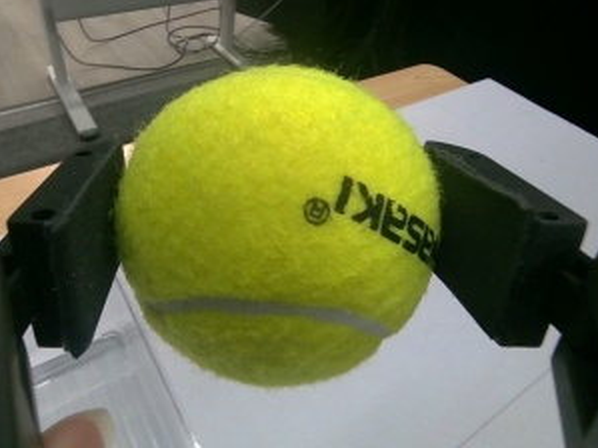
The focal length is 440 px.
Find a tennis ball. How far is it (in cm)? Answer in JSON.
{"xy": [277, 205], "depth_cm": 7.8}
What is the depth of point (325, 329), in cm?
8.2
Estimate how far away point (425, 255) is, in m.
0.090
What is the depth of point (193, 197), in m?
0.081
